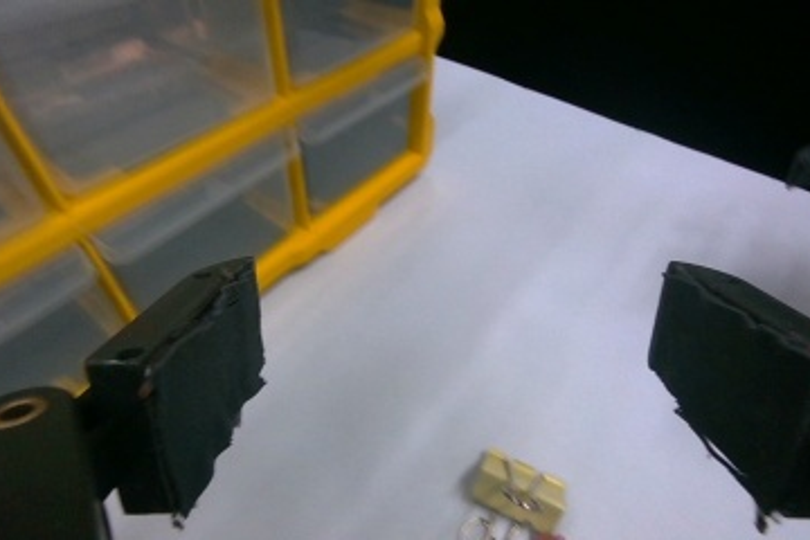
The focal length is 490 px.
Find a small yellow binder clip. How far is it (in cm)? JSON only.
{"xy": [518, 491], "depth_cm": 22.6}
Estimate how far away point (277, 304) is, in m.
0.312
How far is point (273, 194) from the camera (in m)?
0.285
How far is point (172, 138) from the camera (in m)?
0.218
